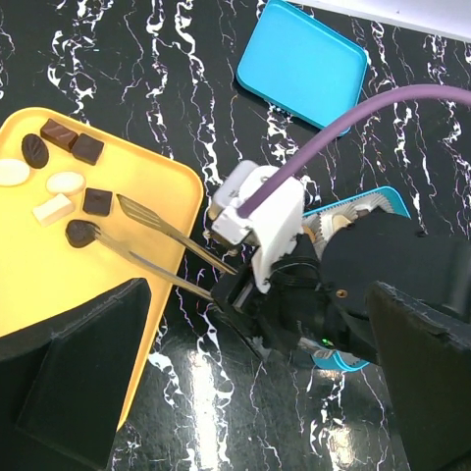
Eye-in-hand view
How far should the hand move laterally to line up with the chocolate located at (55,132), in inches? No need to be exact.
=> left: 9 in
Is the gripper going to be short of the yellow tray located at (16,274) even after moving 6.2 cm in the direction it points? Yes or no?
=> yes
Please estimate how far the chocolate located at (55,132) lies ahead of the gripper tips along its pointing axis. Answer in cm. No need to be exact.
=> about 27 cm
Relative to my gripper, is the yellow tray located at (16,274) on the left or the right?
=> left
